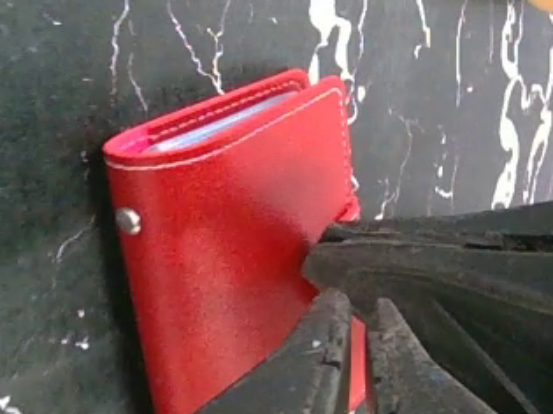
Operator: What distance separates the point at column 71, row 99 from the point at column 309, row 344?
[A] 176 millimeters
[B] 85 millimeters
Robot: B
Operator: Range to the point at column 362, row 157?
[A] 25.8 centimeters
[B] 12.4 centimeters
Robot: A
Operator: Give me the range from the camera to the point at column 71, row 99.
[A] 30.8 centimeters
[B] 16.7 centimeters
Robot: B
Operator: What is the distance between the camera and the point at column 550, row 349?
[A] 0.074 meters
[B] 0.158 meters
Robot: B
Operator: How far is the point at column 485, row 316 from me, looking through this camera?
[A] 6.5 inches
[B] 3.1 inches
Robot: A
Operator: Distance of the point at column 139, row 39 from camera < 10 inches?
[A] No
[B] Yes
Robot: B
